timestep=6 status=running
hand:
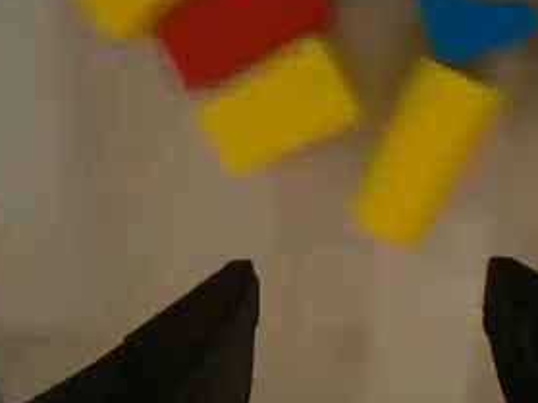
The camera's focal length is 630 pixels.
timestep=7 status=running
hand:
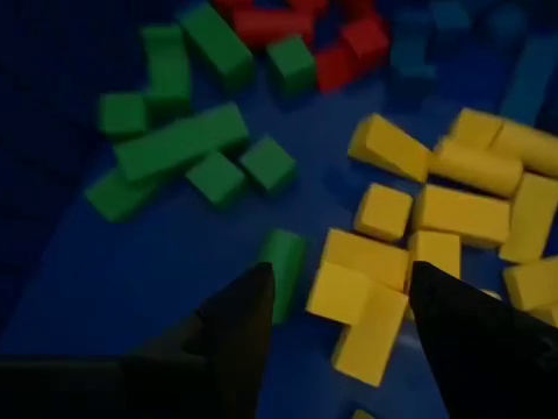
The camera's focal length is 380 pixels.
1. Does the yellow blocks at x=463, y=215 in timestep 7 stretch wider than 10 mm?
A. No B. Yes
B.
